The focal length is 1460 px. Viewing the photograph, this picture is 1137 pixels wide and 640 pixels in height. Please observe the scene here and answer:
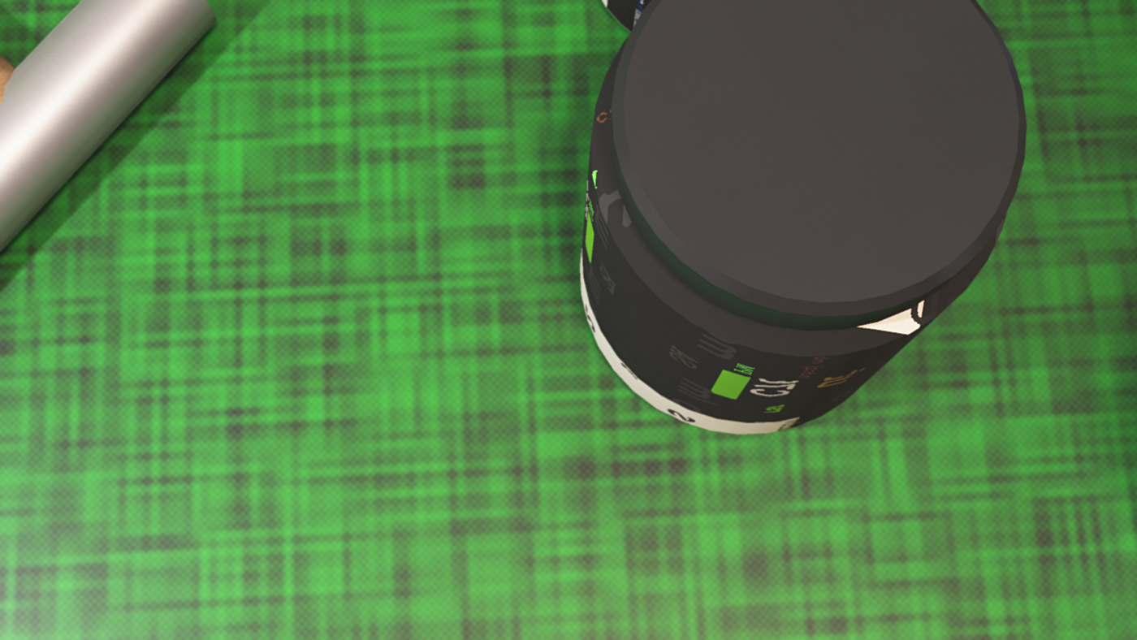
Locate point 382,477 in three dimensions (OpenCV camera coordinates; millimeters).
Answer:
(-46, 39, 360)

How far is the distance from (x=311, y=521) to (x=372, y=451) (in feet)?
0.073

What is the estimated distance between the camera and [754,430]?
35.3 centimetres

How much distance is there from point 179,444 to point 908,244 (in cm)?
19.3

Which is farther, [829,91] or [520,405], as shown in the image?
[520,405]

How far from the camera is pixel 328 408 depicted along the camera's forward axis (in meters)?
0.364

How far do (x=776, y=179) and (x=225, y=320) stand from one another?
16.8 cm

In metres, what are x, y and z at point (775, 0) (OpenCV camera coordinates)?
(0.038, -0.058, 0.266)

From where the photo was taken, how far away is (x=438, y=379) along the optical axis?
366 mm

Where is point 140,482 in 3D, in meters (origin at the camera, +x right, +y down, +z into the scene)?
(-0.105, 0.040, 0.359)

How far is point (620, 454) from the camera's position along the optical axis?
0.362m

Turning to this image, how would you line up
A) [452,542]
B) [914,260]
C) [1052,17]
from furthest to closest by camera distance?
[1052,17] > [452,542] > [914,260]

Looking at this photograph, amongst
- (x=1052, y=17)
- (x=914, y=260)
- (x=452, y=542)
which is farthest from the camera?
(x=1052, y=17)

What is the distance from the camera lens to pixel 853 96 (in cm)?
26.2

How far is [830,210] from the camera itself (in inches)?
10.09

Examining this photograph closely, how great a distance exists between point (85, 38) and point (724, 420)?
0.592ft

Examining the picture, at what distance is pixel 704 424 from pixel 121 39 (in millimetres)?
171

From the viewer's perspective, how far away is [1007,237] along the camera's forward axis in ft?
1.236

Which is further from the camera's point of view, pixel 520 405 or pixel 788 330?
pixel 520 405

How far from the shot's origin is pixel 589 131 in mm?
382

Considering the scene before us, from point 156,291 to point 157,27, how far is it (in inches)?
2.60

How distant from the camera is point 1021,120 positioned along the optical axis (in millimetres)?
262
